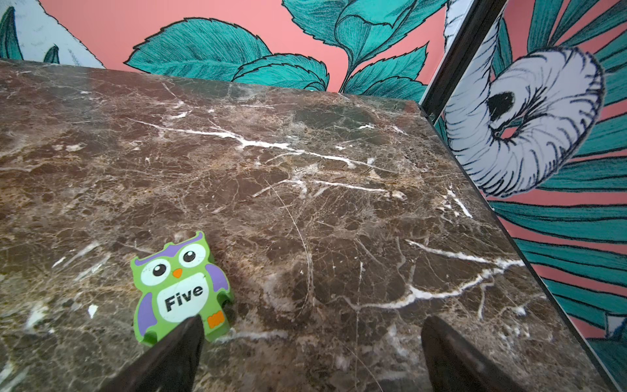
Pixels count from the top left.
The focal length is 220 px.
The distance between the lens and the owl block located at 180,288 is 141 millimetres.
The distance between the lens and the spot at 310,62 is 378 millimetres.
The distance between the lens and the spot at 278,108 is 318 millimetres.
